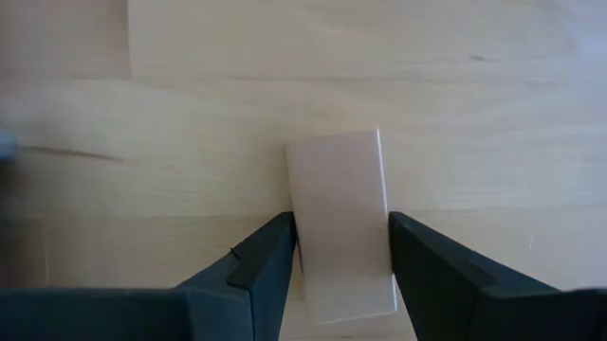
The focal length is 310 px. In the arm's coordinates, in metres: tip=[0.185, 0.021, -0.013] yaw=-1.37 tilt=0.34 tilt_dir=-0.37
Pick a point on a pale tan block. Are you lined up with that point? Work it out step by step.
Pale tan block: pixel (341, 223)
Going straight down, the gripper lands at: (334, 226)
Offset right in the picture ≈ -0.001 m
Offset up in the picture ≈ 0.004 m
Picture right, in the arm's axes = (cos(yaw), sin(yaw)) = (cos(-1.37), sin(-1.37)) = (0.199, -0.980)
Picture up, in the arm's axes = (-sin(yaw), cos(yaw)) = (0.980, 0.199)
Move = offset right × picture right + offset up × picture up = -0.001 × (0.199, -0.980) + 0.004 × (0.980, 0.199) = (0.004, 0.002) m
New position = tip + move = (0.185, 0.021) + (0.004, 0.002) = (0.189, 0.023) m
Distance to move = √(0.004² + 0.002²) = 0.004 m
Lined up (within 0.02 m)? 0.004 < 0.02, so yes
